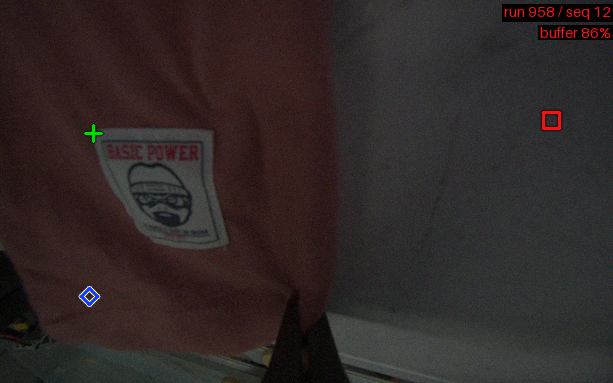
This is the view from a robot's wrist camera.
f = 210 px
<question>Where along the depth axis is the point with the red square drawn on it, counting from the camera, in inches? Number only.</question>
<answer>1.8</answer>
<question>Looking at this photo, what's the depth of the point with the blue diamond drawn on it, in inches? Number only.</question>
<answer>4.1</answer>
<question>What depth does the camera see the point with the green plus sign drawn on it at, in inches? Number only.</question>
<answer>2.5</answer>
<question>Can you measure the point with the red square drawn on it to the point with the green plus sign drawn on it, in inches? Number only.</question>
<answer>4.6</answer>
